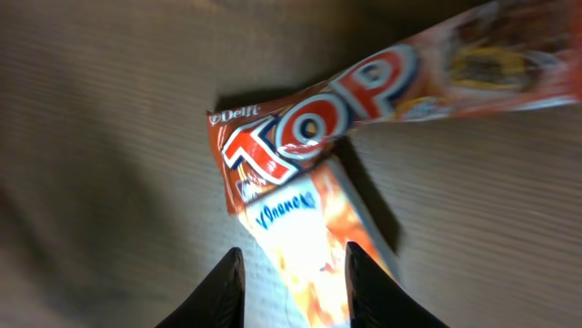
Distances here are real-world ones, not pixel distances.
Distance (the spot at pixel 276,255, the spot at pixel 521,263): 5 in
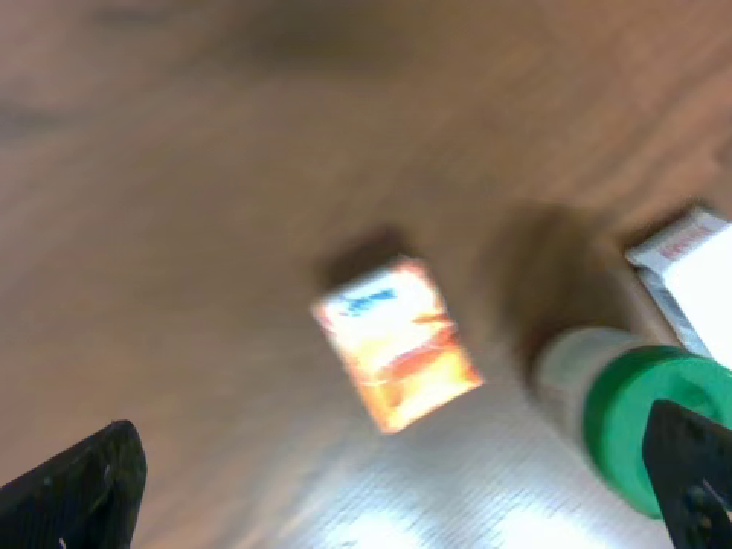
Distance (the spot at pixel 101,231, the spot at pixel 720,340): 13 in
